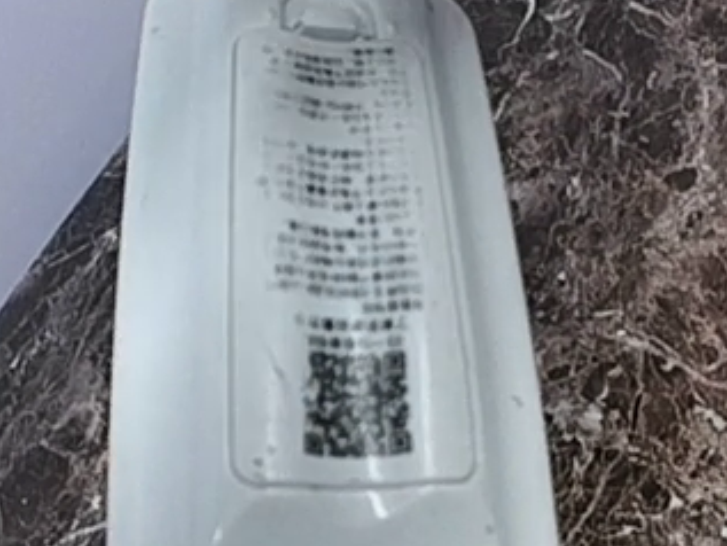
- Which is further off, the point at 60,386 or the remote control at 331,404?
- Out of the point at 60,386 and the remote control at 331,404, the one further from the camera is the point at 60,386.
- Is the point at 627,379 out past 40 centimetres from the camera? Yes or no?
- no
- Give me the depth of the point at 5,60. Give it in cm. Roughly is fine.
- The point at 5,60 appears at a camera distance of 58 centimetres.
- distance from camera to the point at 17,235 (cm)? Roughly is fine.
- Relative to the camera, the point at 17,235 sits at a depth of 61 centimetres.
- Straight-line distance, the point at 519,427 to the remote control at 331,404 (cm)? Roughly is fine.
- A straight line from the point at 519,427 to the remote control at 331,404 would be 2 centimetres long.
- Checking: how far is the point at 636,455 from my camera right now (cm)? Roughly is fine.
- The distance from the camera to the point at 636,455 is 29 centimetres.
